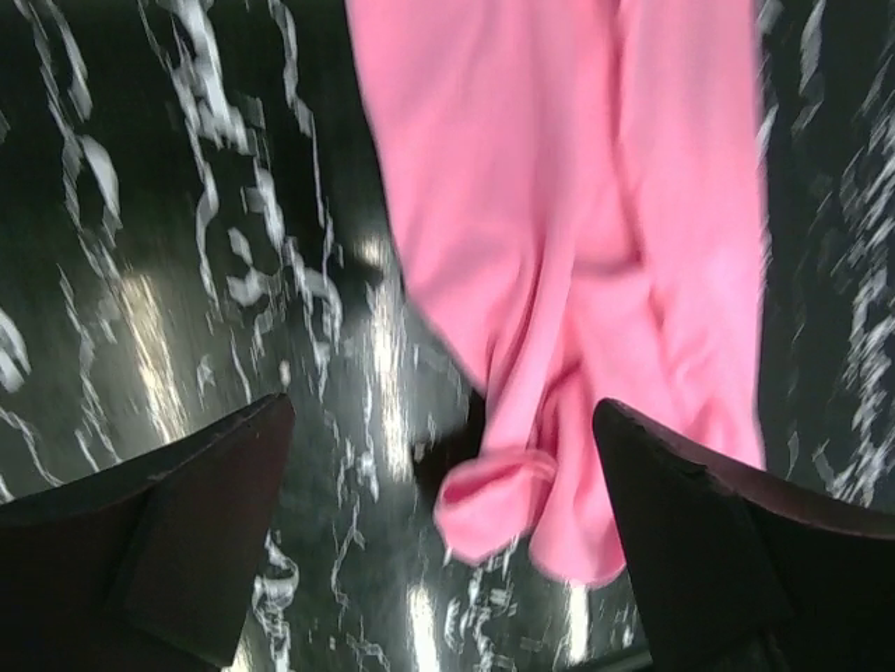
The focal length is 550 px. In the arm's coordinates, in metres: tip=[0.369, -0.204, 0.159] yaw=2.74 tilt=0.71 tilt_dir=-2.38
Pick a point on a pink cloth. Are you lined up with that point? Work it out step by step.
Pink cloth: pixel (567, 143)
Spot straight below the gripper: (353, 316)
Gap right in the picture ≈ 0.114 m
Gap up in the picture ≈ 0.092 m
Picture right, in the arm's axes = (cos(yaw), sin(yaw)) = (cos(2.74), sin(2.74)) = (-0.920, 0.391)
Picture up, in the arm's axes = (-sin(yaw), cos(yaw)) = (-0.391, -0.920)
Move = gap right * picture right + gap up * picture up = 0.114 * (-0.920, 0.391) + 0.092 * (-0.391, -0.920) = (-0.141, -0.040) m
New position = tip + move = (0.369, -0.204) + (-0.141, -0.040) = (0.228, -0.244) m
Length of the move = sqrt((-0.141)^2 + (-0.040)^2) = 0.147 m
Lined up (within 0.02 m)? 0.147 >= 0.02, so no
